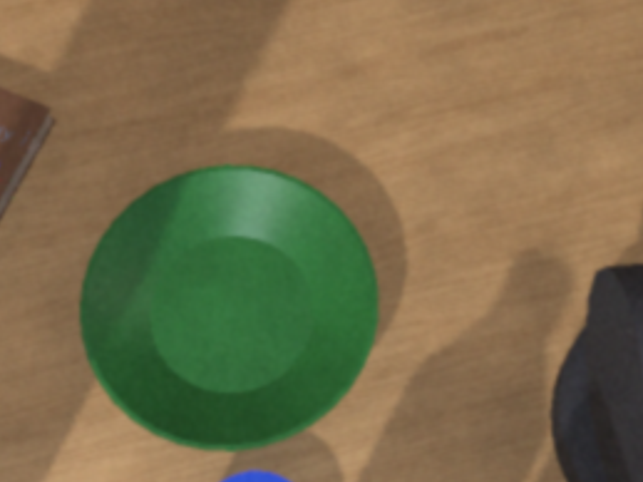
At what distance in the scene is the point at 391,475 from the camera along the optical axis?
0.622 meters

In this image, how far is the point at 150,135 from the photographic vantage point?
0.686m

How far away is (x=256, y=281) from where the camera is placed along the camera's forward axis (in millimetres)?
652

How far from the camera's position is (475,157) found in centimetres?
68.0
